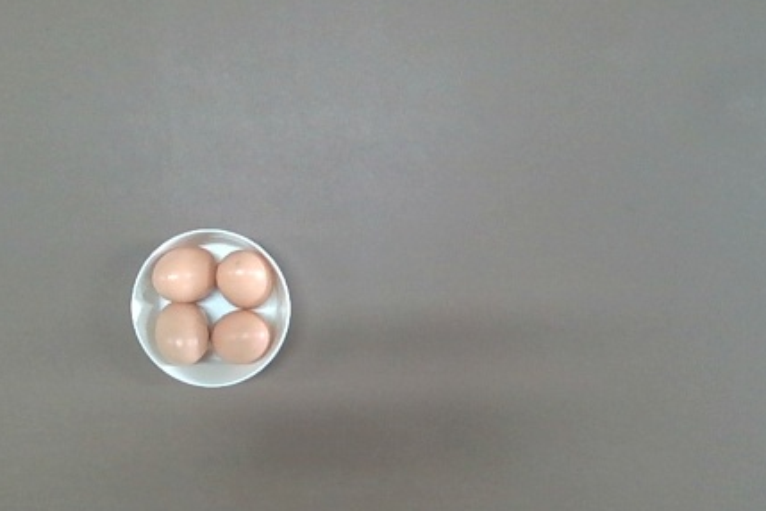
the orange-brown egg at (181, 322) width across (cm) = 4
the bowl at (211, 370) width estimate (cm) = 12
